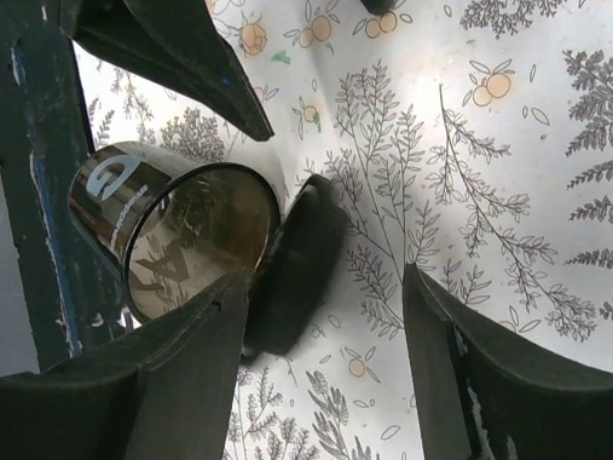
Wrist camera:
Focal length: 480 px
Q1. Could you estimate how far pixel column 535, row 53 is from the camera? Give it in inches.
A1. 7.3 inches.

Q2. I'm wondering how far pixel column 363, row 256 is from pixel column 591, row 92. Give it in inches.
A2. 4.8 inches.

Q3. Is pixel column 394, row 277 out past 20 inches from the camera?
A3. No.

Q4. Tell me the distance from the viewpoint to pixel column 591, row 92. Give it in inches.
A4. 6.9 inches.

